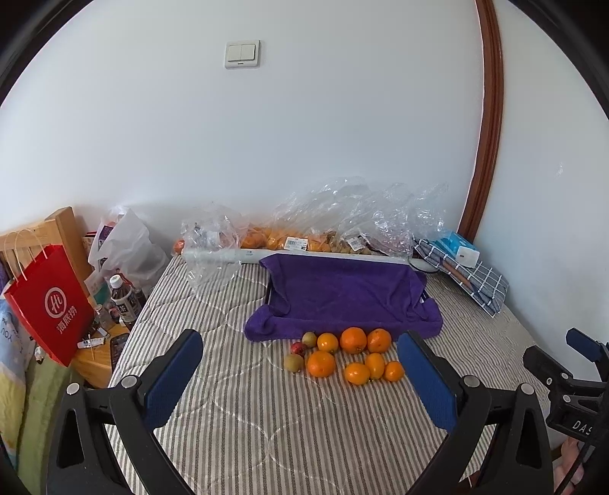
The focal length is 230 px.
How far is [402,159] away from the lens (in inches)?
23.49

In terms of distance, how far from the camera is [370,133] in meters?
0.553

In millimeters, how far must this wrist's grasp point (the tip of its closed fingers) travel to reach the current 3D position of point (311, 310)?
302

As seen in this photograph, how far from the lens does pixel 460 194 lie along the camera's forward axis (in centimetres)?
67.1

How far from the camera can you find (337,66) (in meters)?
0.443

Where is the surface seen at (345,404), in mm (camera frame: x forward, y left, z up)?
(271, -59, -190)

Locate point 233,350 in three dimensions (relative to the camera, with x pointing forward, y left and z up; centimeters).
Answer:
(33.7, 10.6, -13.5)

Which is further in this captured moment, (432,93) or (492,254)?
(492,254)

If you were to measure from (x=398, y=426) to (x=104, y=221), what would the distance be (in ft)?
2.829

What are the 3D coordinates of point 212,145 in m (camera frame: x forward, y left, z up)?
(0.531, 0.236, 0.312)

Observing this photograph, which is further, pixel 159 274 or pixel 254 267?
pixel 159 274

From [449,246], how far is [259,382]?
0.629 m

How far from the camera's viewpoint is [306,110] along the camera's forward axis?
0.509 m

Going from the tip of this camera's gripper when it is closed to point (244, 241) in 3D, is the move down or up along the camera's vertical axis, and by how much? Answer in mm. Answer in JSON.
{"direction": "up", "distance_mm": 91}

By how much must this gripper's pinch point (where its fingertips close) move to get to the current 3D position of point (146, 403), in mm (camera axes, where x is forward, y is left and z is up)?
(-75, 52, -12)

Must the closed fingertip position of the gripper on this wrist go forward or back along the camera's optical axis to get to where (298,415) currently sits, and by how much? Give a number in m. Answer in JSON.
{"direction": "forward", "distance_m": 0.125}

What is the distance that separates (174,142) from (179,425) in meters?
0.639

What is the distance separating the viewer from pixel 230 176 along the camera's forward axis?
1.917ft

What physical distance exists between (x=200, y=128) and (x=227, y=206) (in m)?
0.240

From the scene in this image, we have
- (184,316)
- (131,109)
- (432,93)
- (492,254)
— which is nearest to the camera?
(184,316)

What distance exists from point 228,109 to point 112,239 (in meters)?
0.442

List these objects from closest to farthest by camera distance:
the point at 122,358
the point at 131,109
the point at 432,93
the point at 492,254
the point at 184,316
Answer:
1. the point at 122,358
2. the point at 184,316
3. the point at 131,109
4. the point at 432,93
5. the point at 492,254

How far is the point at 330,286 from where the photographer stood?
494 mm

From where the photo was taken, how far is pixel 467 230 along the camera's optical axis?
0.713 meters

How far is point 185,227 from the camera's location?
51.0 cm

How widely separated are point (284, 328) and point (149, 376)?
30.4cm
